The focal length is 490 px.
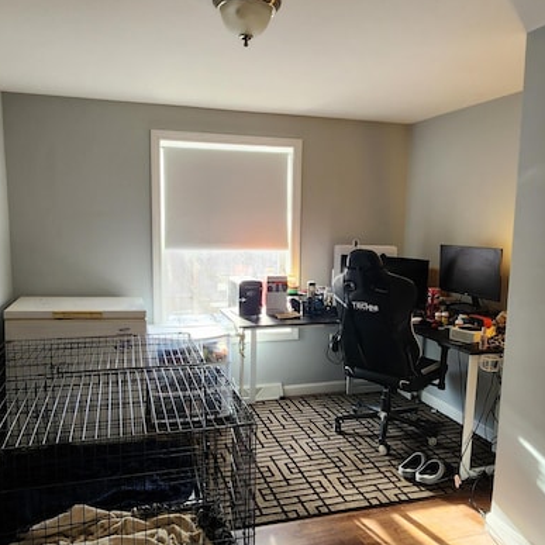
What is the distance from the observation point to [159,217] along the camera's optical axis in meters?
3.69

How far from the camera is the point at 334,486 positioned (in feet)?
8.96

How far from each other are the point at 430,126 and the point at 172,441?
3.13 meters

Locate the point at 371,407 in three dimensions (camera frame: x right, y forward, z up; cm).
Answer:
(78, 384, -107)

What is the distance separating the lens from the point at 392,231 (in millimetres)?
4352

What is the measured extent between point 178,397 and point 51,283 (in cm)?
129

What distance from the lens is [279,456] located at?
3054 mm

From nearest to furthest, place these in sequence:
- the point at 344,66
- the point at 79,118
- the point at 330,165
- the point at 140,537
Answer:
the point at 140,537 → the point at 344,66 → the point at 79,118 → the point at 330,165

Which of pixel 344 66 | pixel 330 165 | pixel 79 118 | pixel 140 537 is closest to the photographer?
pixel 140 537

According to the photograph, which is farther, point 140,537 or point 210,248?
point 210,248

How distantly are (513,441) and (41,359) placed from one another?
104 inches

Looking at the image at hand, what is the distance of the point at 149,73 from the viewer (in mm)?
2852

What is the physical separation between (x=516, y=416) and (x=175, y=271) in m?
2.57

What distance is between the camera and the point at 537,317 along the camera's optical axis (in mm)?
2102

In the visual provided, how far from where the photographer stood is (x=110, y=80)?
3.02m

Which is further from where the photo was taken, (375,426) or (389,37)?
(375,426)

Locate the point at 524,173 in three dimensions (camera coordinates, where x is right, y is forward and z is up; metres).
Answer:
(1.09, 2.15, 0.42)

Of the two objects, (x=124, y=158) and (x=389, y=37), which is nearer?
(x=389, y=37)

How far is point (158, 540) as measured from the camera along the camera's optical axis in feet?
6.70

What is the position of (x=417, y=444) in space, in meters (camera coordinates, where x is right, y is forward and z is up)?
(0.97, 3.27, -1.16)

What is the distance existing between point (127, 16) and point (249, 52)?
0.66m

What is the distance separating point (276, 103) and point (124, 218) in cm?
139

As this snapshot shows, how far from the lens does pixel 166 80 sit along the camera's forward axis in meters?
3.00
